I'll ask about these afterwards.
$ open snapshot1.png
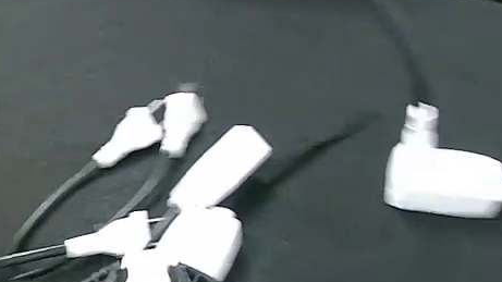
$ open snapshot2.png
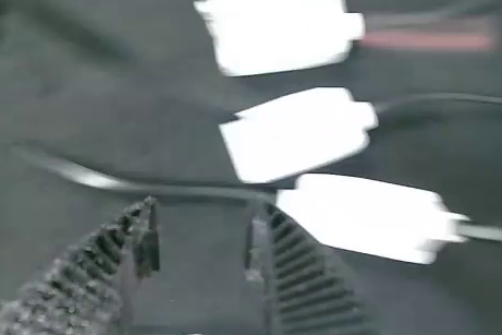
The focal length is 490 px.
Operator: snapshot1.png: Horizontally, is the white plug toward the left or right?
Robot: Left
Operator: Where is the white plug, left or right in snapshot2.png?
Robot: Right
